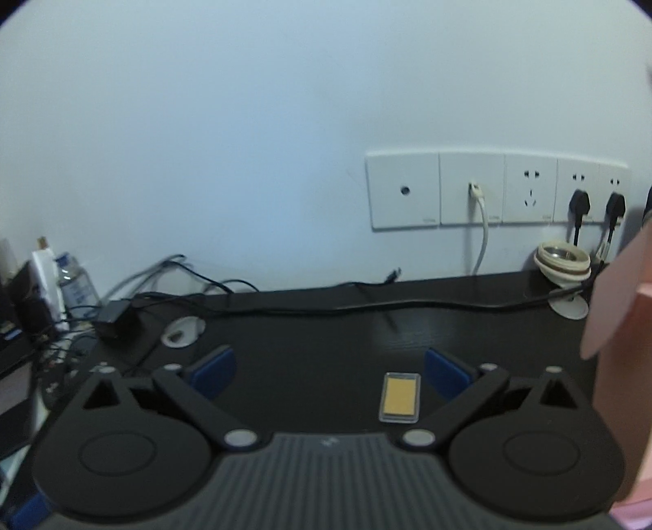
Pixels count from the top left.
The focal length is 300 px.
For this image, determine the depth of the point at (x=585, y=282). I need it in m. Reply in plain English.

The camera is separated from the point at (x=585, y=282) by 0.288 meters.

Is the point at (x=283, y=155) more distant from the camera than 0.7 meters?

no

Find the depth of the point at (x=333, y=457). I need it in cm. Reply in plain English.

Along the camera's viewing axis, the point at (x=333, y=457) is 5.0 centimeters out.

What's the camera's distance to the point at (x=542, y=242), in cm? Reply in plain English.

From the viewpoint of this photo, the point at (x=542, y=242) is 34.4 centimeters away.

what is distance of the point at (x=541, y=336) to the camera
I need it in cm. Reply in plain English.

Looking through the camera, the point at (x=541, y=336) is about 25.2 centimeters away.

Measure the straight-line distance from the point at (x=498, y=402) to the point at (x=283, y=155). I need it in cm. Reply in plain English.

The distance from the point at (x=498, y=402) to the point at (x=283, y=155) is 33.4 centimeters.

